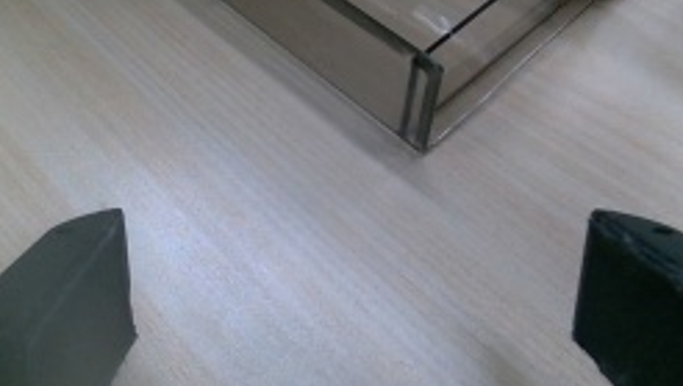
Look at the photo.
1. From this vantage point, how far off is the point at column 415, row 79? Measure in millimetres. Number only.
129
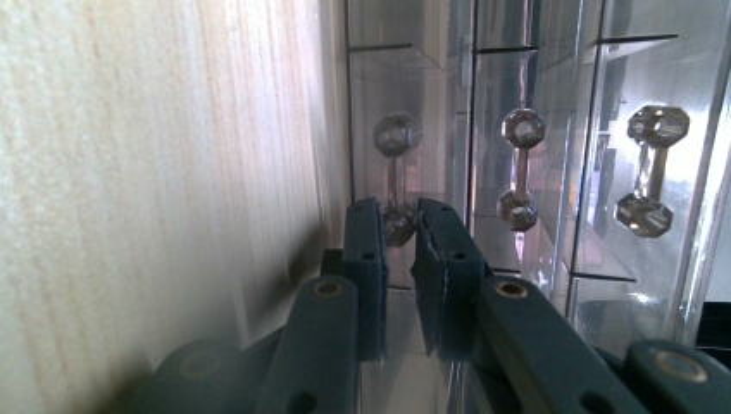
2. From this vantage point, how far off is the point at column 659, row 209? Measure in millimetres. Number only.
93
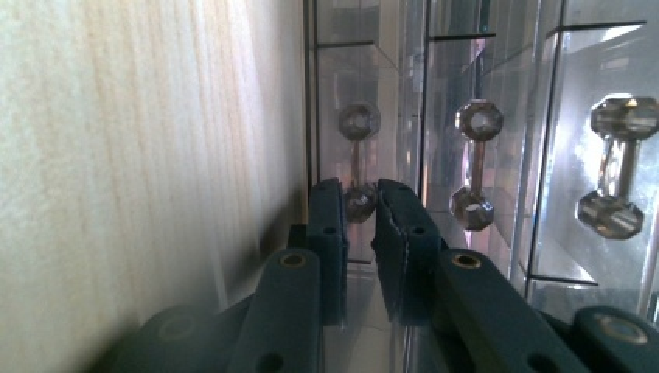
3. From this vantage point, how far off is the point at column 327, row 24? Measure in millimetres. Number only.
89
